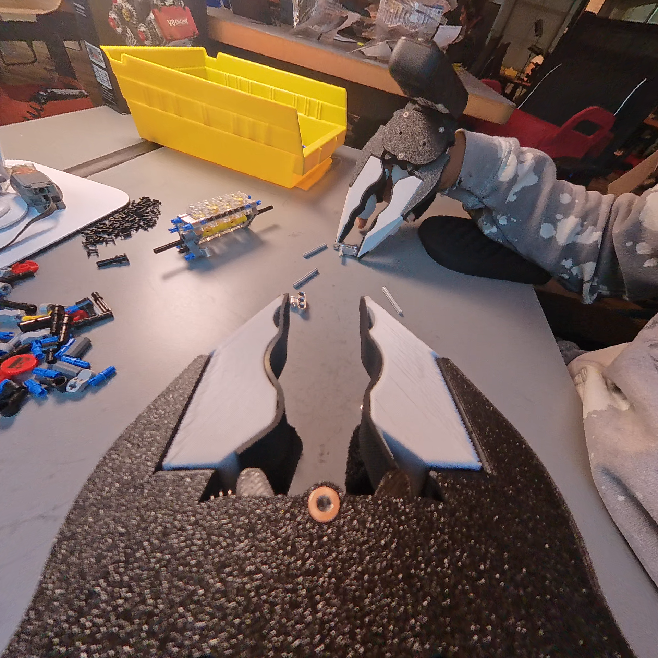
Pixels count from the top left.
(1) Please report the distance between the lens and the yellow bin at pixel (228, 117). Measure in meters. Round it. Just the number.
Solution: 0.37
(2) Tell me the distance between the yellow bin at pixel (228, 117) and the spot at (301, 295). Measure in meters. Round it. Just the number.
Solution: 0.29
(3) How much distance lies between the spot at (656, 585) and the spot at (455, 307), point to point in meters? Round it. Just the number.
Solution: 0.23
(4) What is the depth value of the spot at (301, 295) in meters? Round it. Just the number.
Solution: 0.27
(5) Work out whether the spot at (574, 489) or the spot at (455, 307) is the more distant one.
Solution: spot at (455, 307)
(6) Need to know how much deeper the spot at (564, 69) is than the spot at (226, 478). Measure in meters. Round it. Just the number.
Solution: 0.93
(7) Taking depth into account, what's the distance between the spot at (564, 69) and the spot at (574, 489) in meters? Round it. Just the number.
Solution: 1.48
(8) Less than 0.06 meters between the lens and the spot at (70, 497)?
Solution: no
